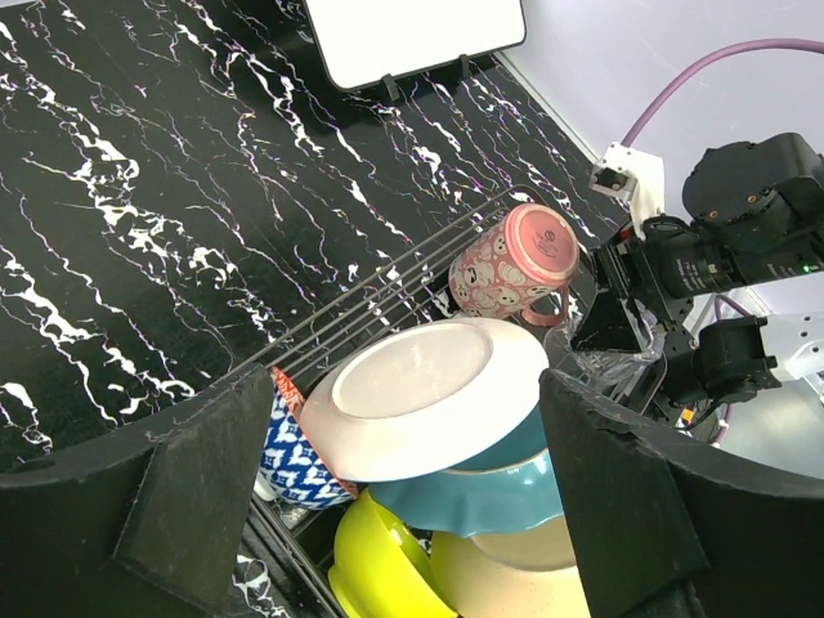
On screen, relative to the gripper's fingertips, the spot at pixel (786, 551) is lower.
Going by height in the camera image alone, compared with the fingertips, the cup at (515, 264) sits higher.
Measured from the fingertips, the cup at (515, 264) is 34cm away.
